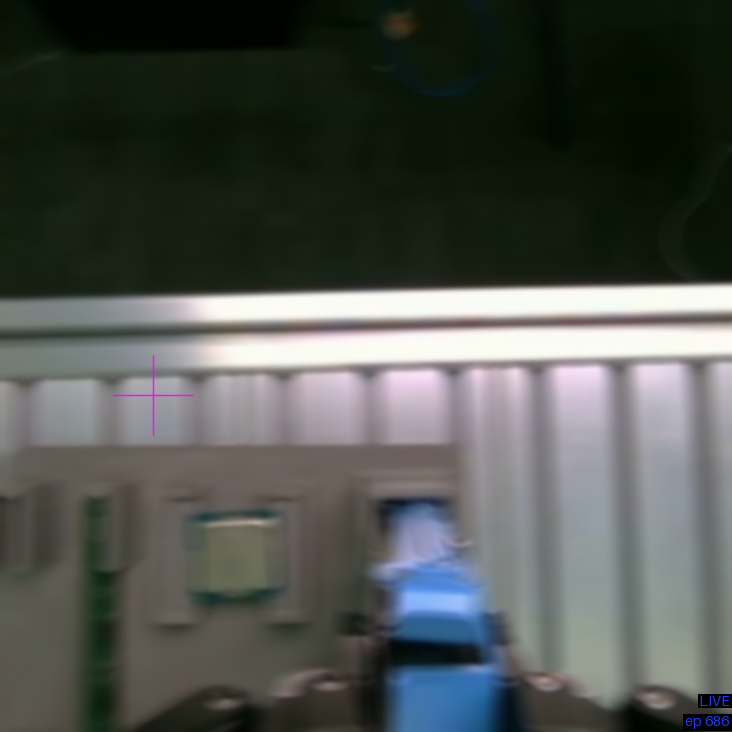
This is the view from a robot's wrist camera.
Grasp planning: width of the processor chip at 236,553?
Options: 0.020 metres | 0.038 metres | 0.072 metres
0.038 metres
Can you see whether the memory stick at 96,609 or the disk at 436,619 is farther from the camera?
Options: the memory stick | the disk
the memory stick
